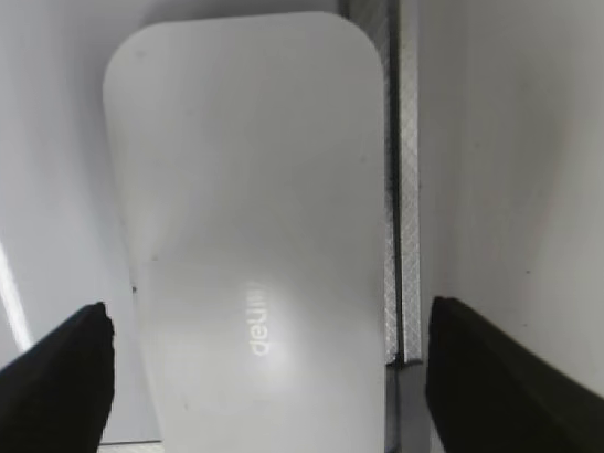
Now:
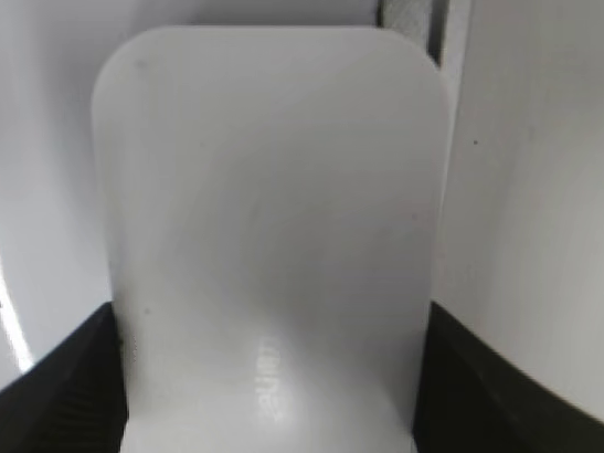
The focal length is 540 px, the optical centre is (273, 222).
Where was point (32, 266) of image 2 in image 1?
out of view
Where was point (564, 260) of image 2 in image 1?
out of view
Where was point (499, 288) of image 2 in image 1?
out of view
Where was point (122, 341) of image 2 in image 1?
on the gripper
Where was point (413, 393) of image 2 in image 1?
on the gripper
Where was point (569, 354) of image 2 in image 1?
out of view
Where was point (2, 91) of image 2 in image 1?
out of view
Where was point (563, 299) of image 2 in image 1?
out of view
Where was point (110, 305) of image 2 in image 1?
on the gripper
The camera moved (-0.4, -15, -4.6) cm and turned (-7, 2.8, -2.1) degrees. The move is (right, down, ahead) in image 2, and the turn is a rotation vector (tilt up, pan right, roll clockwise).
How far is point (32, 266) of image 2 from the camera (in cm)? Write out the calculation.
In image 1: out of view, so can't triangulate
Depth by eye ≈ 15.5 cm
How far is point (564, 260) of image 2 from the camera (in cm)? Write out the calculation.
In image 1: out of view, so can't triangulate
Depth by eye ≈ 15.6 cm
